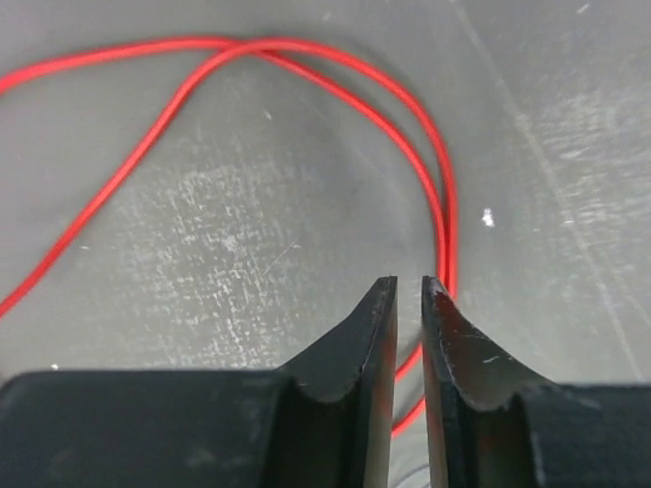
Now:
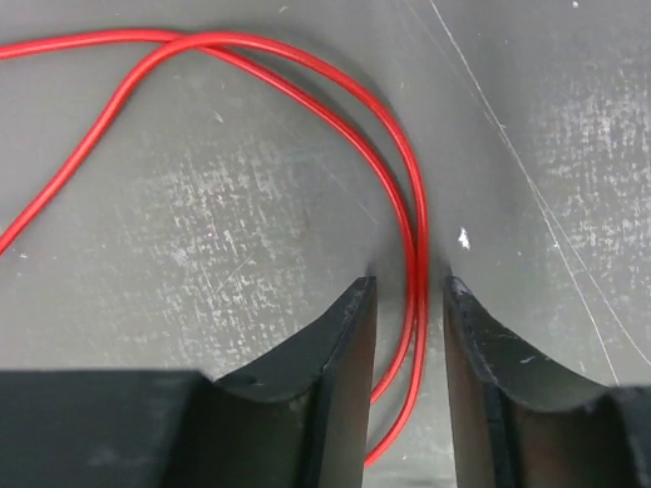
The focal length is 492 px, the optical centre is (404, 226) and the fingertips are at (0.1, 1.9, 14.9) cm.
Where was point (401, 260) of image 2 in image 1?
[431, 239]
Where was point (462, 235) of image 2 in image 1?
[486, 215]
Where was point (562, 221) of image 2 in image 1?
[574, 199]
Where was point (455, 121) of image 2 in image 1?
[480, 113]
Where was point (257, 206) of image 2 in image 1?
[303, 194]
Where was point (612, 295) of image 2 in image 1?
[619, 265]
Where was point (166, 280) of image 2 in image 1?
[217, 265]
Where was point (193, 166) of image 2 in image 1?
[244, 159]
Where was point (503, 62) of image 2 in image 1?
[522, 59]
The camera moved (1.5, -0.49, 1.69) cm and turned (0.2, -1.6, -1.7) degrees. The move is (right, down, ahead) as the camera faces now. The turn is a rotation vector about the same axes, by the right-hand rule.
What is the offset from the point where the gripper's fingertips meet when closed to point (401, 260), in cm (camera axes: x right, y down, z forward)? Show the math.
Match in image 1: (431, 239)
Lens distortion: small
Without the rotation = (431, 239) rotated by (-0.2, 1.6, 1.7) degrees = (444, 242)
Parallax in x = 444 − 401 = 43 px
Pixels from centre = 444 − 404 = 40 px
Depth = (focal length × move right − pixels from centre × move ahead) / parallax = (492 × 1.5 − 40 × 1.69) / 43 = (738 − 67.6) / 43 = 670.4 / 43 = 15.6 cm
Right of the camera = (x − centre x) × depth / focal length = (401 − 404) × 15.6 / 492 = -0.1 cm
Down from the camera = (y − centre y) × depth / focal length = (260 − 226) × 15.6 / 492 = 1.1 cm
From the fingertips = (right, down, depth) − fingertips = (-0.1, 1.1, 15.6) − (0.1, 1.9, 14.9) = (-0.2, -0.8, 0.7) cm
If I closed now, would that point be between the fingertips? maybe
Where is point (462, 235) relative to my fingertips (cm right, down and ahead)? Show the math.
Match in image 1: (486, 215)
Lens distortion: small
Without the rotation = (486, 215) rotated by (-0.2, 1.6, 1.7) degrees = (500, 219)
Parallax in x = 500 − 462 = 38 px
Pixels from centre = 500 − 404 = 96 px
Depth = (focal length × move right − pixels from centre × move ahead) / parallax = (492 × 1.5 − 96 × 1.69) / 38 = (738 − 162.24) / 38 = 575.76 / 38 = 15.2 cm
Right of the camera = (x − centre x) × depth / focal length = (462 − 404) × 15.2 / 492 = 1.8 cm
Down from the camera = (y − centre y) × depth / focal length = (235 − 226) × 15.2 / 492 = 0.3 cm
From the fingertips = (right, down, depth) − fingertips = (1.8, 0.3, 15.2) − (0.1, 1.9, 14.9) = (1.7, -1.6, 0.3) cm
If I closed now, would that point be between the fingertips? maybe
